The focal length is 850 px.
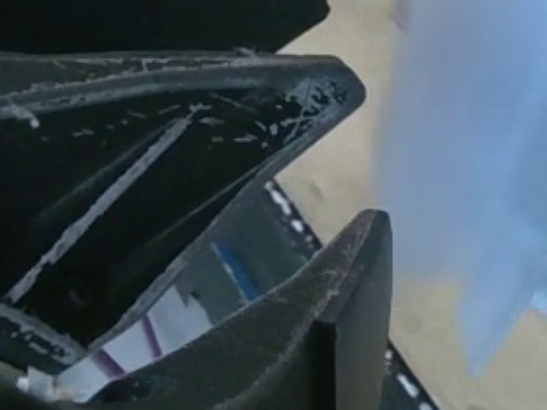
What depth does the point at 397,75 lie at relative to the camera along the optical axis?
0.776 feet

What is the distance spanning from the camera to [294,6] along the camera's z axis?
206 mm

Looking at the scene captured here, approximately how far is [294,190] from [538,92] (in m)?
0.17

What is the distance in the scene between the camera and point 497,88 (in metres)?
0.18

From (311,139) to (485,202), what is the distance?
4.3cm

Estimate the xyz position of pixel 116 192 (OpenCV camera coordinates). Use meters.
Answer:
(-0.030, -0.003, 0.181)

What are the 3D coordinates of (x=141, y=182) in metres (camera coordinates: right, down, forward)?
(-0.025, -0.005, 0.181)

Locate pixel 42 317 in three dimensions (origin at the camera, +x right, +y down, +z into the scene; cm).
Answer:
(-4.3, 2.1, 18.4)

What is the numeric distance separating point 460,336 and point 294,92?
0.365ft

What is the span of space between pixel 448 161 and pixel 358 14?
75mm

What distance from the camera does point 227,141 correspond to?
0.18 m

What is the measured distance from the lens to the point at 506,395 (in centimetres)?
23.6

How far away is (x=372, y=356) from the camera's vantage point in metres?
0.12

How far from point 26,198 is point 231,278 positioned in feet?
0.73

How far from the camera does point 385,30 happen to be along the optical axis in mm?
247

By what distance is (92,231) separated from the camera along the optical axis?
0.607ft

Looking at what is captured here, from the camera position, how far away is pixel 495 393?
24.1 centimetres

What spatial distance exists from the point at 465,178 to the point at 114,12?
0.290ft
